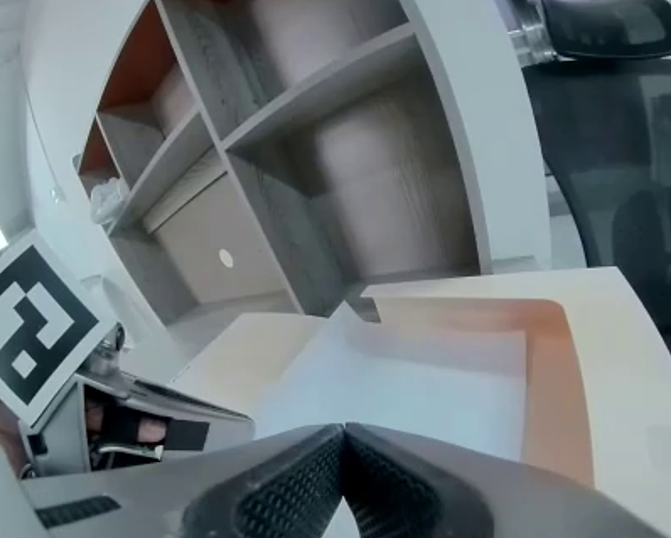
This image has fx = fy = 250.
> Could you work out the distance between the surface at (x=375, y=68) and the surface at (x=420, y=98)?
Approximately 9.9 cm.
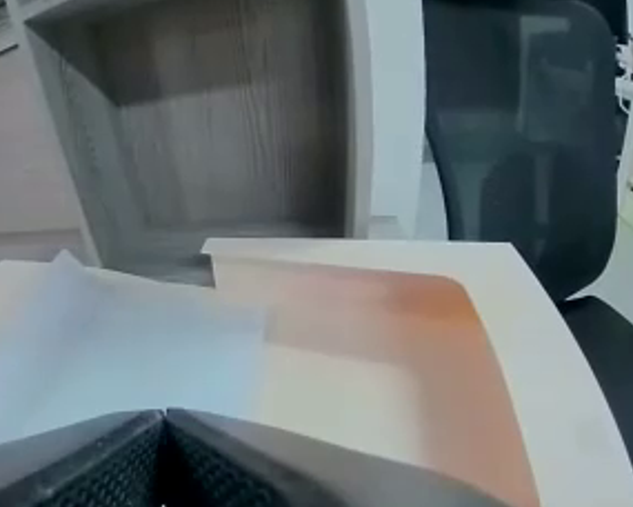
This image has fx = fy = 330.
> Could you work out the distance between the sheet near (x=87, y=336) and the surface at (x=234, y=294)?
Approximately 13.4 cm.
